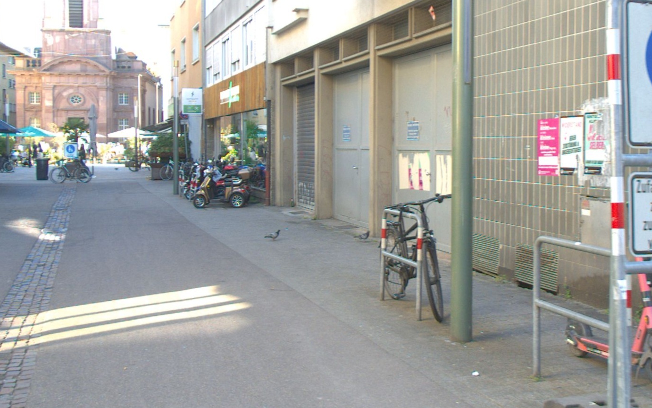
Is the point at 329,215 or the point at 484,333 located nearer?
the point at 484,333

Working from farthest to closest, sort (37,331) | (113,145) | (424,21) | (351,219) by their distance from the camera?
(113,145)
(351,219)
(424,21)
(37,331)

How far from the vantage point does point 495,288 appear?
873 centimetres

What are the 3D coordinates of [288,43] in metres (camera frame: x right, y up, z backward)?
(-0.94, 3.83, -18.96)

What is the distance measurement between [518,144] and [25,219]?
528 inches

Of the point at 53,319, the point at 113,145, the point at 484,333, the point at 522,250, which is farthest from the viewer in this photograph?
the point at 113,145

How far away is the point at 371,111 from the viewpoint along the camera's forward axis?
13.6 meters

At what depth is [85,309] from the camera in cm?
785

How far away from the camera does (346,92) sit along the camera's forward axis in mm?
16323

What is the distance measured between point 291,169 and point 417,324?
45.2ft

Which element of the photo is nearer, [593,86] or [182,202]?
[593,86]

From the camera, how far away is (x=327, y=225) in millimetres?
15673

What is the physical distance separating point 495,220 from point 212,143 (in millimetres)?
23769

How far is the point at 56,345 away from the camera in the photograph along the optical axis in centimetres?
649

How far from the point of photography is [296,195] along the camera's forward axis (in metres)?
20.5

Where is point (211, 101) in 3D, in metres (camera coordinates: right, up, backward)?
(-4.58, 3.91, -30.61)

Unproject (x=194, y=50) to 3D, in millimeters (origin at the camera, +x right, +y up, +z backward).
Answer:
(-6133, 6821, -35720)

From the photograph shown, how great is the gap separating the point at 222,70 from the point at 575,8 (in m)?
21.5

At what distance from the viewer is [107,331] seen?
691 cm

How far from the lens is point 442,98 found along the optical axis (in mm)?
11786

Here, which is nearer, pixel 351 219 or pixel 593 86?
pixel 593 86

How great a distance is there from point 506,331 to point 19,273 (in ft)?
22.2

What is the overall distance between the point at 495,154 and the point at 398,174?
4.22 m
